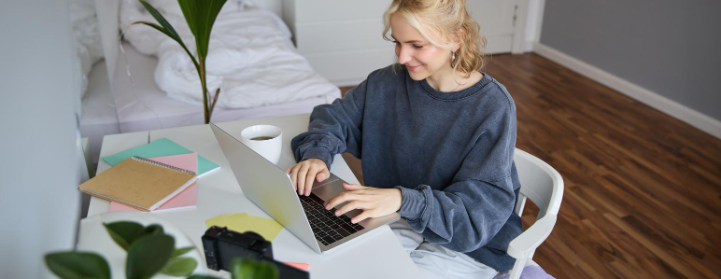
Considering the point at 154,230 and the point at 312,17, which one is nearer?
the point at 154,230

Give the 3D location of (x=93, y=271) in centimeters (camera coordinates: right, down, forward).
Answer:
(-21, 11, 46)

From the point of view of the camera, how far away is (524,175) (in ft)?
4.56

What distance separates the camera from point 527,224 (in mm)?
2332

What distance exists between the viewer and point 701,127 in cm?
337

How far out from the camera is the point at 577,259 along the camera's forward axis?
2.16 metres

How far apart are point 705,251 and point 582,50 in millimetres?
2458

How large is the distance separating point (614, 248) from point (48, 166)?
2.03m

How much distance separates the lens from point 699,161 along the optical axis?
2951mm

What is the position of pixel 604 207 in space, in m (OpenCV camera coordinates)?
(1.12, 0.31, 2.51)

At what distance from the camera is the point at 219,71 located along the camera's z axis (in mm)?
2604

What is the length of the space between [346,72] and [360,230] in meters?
2.95

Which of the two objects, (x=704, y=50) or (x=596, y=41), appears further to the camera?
(x=596, y=41)

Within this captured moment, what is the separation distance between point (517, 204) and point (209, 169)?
0.78m

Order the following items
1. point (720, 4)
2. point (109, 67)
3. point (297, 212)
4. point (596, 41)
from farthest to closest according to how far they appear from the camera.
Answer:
point (596, 41) → point (720, 4) → point (109, 67) → point (297, 212)

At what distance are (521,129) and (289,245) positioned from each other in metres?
2.55

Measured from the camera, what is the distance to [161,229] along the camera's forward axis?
0.51 m

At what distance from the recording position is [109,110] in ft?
6.70

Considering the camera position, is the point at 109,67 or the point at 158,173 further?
the point at 109,67

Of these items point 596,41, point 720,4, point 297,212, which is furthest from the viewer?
point 596,41

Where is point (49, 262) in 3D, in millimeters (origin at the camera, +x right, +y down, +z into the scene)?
(-241, 96, 447)

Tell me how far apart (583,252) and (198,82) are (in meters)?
1.71

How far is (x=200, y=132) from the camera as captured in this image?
155 cm
